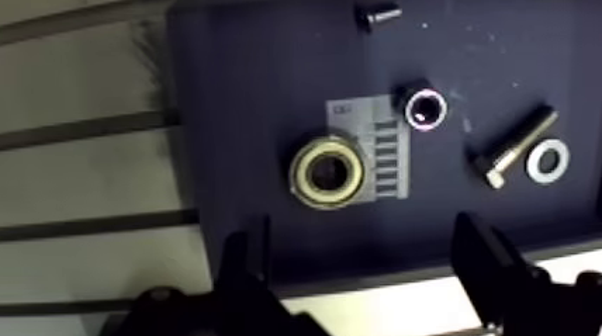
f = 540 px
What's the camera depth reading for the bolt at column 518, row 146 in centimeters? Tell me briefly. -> 23 cm.
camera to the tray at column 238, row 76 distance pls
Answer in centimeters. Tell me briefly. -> Close to 22 cm.
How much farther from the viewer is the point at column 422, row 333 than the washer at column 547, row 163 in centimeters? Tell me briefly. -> by 5 cm
